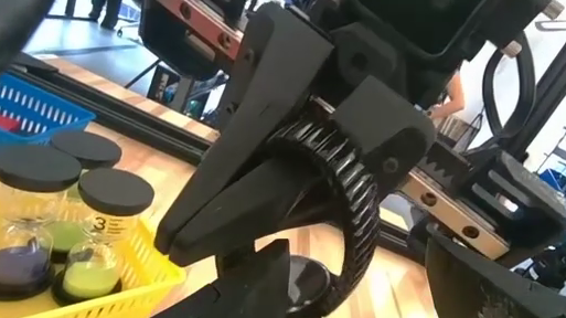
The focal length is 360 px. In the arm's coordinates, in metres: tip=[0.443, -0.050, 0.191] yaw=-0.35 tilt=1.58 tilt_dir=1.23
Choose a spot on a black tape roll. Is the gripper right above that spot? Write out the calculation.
Black tape roll: at (350, 207)
Where the gripper would land: (363, 251)
Error right in the picture ≈ -0.011 m
Error up in the picture ≈ -0.002 m
Picture right, in the arm's axes = (cos(yaw), sin(yaw)) = (cos(-0.35), sin(-0.35)) = (0.939, -0.343)
Picture up, in the arm's axes = (-sin(yaw), cos(yaw)) = (0.343, 0.939)
Move = error right × picture right + error up × picture up = -0.011 × (0.939, -0.343) + (-0.002) × (0.343, 0.939) = (-0.011, 0.002) m
New position = tip + move = (0.443, -0.050) + (-0.011, 0.002) = (0.432, -0.048) m
Length of the move = √((-0.011)² + 0.002²) = 0.011 m
Lined up (within 0.02 m)? 0.011 < 0.02, so yes
